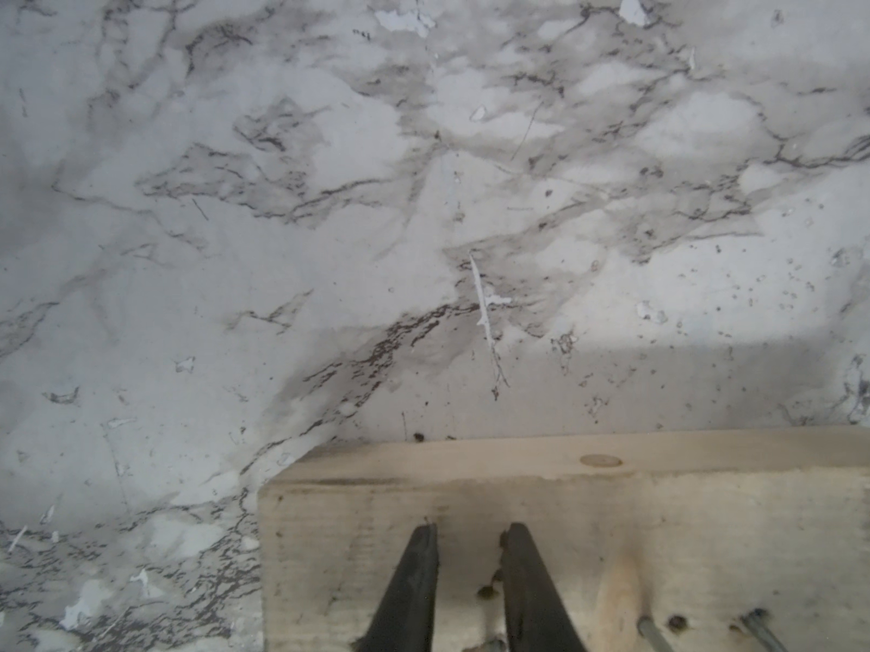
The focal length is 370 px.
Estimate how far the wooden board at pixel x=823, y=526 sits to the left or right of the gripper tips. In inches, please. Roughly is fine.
The side offset from the fingertips to the wooden board at pixel x=823, y=526 works out to 3in right.
